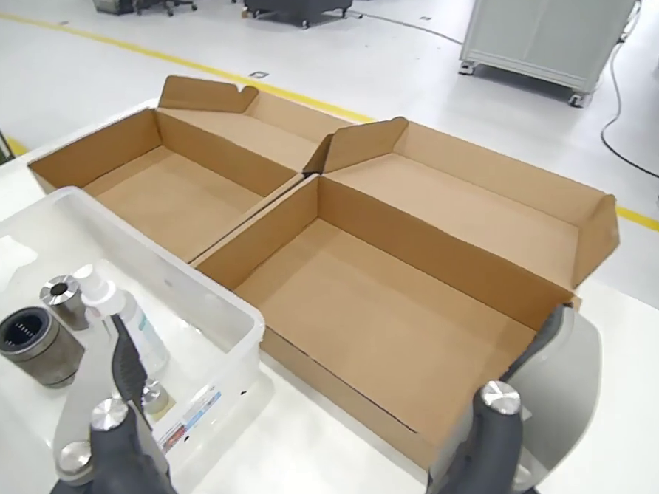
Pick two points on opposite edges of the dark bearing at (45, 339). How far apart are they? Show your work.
Real span ≈ 5.0 cm
Edge pixels: (23, 369), (59, 321)
Span in pixels = √((59 − 23)² + (369 − 321)²) = 60 px
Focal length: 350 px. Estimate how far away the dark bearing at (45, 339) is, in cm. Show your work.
Distance from the camera = focal length × real span ÷ span in pixels = 350 × 5.0 ÷ 60 = 29.2 cm
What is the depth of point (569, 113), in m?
2.136
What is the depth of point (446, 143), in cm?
55.6
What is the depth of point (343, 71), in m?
2.464
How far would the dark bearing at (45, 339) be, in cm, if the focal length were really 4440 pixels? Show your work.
Distance from the camera = focal length × real span ÷ span in pixels = 4440 × 5.0 ÷ 60 = 370.0 cm
